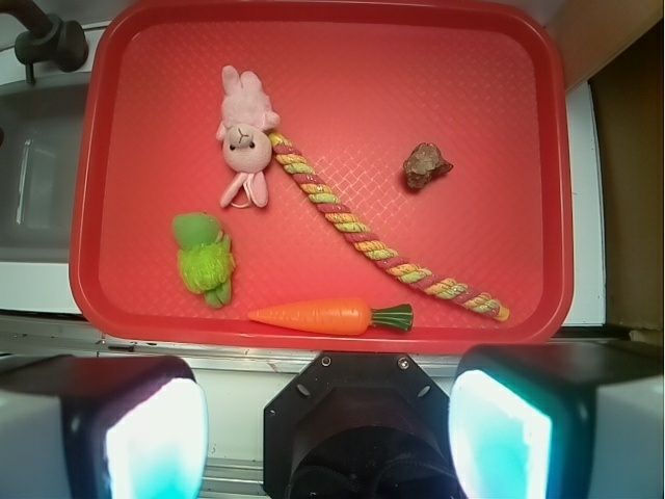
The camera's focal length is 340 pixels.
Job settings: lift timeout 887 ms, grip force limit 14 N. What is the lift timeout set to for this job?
887 ms
How far does the spot at pixel (525, 254) lie from the point of view of this shot? Tell me briefly.
I'd estimate 28.5 cm.
How far is the orange carrot at (329, 316) located from the rock at (426, 165)? Tell me briefly.
Roughly 14.0 cm in a straight line.
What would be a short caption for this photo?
Assorted small objects on a red tray
Between the pink plush bunny at (246, 135) and the green-yellow plush turtle at (201, 260), how far is it? Tell me briefly.
My estimate is 10.5 cm.
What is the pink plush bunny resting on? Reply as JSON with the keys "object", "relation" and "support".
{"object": "pink plush bunny", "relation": "on", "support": "red tray"}
How far away does the rock at (426, 165) sit from the point where this was shot? Tell me briefly.
Around 26.8 cm.
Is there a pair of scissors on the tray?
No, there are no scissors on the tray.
